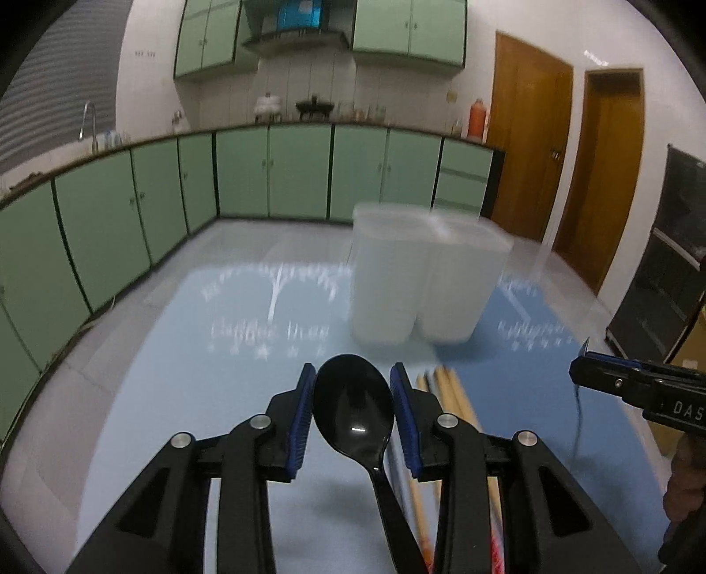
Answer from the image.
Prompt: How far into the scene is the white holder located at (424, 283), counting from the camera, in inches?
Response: 9.4

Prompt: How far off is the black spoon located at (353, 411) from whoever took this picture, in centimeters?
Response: 10.0

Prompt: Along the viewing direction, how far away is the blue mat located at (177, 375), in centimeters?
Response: 21.1

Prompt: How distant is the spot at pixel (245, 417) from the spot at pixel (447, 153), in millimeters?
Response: 1864

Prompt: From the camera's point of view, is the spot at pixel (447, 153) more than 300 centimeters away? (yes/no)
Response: no

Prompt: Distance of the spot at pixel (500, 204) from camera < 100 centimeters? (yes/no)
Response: no

